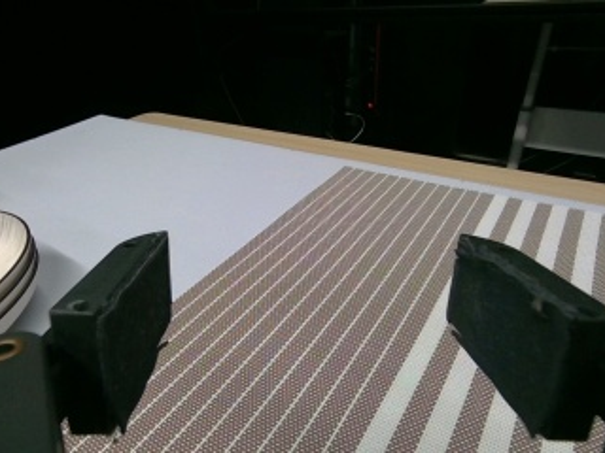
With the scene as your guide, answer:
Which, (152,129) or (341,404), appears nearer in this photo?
(341,404)

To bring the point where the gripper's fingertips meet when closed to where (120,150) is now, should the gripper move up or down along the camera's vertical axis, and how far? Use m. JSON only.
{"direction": "up", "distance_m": 0.110}

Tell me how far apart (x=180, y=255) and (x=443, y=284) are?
0.653 ft

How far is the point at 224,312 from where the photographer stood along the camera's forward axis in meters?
0.271

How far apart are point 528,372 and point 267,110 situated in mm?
1520

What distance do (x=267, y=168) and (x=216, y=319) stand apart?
0.235m

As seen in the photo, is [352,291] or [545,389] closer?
[545,389]

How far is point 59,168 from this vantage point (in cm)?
49.3

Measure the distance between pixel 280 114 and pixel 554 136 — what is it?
0.981 metres

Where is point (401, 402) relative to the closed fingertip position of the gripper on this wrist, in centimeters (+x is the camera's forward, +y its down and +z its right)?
(9.9, 8.3, 5.0)

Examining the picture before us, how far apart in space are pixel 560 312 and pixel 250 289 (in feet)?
0.775

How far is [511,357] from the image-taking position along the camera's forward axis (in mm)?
79

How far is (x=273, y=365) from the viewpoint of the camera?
233 millimetres

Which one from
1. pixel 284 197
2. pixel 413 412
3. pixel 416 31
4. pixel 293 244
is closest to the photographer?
pixel 413 412

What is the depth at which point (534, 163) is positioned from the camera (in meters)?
1.604

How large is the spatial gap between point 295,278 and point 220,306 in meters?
0.058

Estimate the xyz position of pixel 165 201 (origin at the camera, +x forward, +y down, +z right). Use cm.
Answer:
(40.9, -2.6, -14.0)

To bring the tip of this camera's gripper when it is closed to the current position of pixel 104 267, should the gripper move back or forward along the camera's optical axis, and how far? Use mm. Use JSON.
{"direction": "back", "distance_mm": 35}

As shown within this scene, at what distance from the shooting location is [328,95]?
1.529 meters

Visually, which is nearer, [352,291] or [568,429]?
[568,429]

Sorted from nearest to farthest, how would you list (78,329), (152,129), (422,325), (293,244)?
(78,329) < (422,325) < (293,244) < (152,129)

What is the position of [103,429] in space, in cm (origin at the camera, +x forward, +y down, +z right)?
(6.7, 3.4, -3.4)

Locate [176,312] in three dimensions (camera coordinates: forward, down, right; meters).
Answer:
(0.271, 0.058, -0.085)

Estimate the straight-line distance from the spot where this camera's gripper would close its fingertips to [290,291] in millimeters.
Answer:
178

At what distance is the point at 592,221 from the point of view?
1.132ft

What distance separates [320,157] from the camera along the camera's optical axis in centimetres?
48.2

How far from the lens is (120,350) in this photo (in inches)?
2.70
